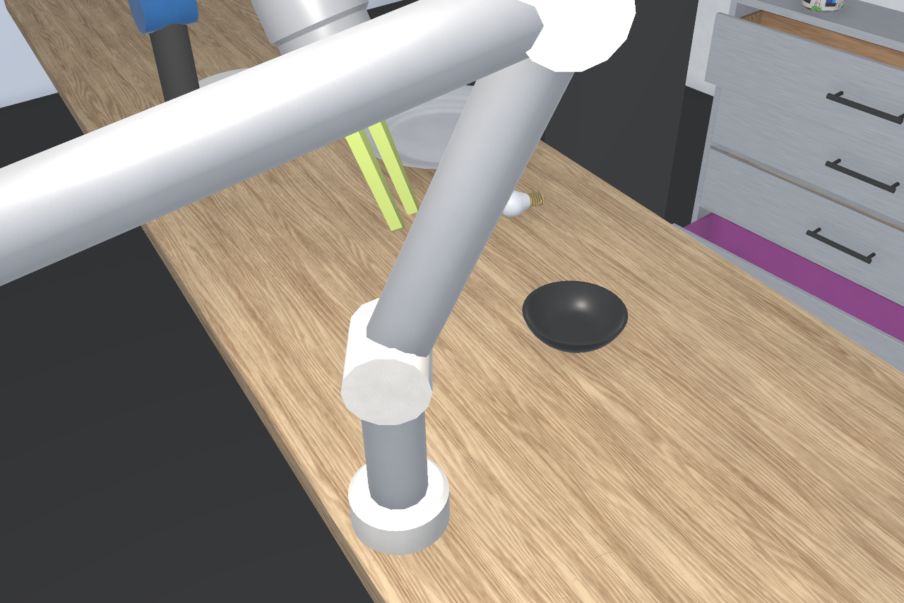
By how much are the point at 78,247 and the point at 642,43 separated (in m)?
1.930

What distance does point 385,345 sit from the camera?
0.523 meters

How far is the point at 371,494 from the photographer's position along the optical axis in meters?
0.617

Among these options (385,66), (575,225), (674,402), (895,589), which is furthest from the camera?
(575,225)

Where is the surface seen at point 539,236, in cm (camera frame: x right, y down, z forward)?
(9.6, -7.2, 95.4)

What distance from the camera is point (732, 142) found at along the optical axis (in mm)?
1960

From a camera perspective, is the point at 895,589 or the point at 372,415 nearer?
the point at 372,415

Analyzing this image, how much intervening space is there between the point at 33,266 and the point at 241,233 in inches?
24.51

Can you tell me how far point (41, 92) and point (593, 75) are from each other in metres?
2.495

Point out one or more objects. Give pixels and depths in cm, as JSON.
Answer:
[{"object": "bowl", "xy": [574, 315], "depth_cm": 83.4}]

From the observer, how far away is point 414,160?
1.083 m

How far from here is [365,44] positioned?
14.61 inches

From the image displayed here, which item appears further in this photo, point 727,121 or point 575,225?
point 727,121

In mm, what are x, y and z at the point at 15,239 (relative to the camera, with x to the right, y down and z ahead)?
(-171, -24, 338)

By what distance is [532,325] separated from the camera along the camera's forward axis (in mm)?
783

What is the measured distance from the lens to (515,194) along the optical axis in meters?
0.968

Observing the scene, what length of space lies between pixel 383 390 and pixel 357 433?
20.2cm

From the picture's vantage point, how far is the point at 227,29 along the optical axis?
1.486 metres
